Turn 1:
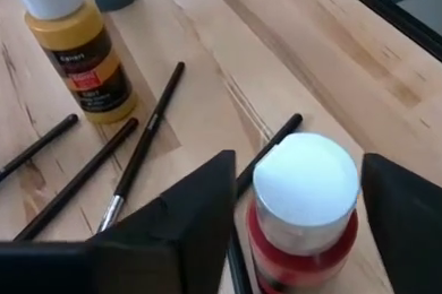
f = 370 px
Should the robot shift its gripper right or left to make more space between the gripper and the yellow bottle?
right

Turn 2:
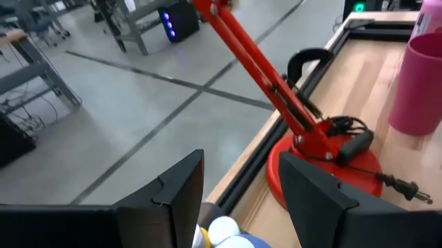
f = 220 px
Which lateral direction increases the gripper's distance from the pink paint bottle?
left

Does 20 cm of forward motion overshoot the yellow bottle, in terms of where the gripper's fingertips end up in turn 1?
yes

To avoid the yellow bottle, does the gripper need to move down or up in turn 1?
down

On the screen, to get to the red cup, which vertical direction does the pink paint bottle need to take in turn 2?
down

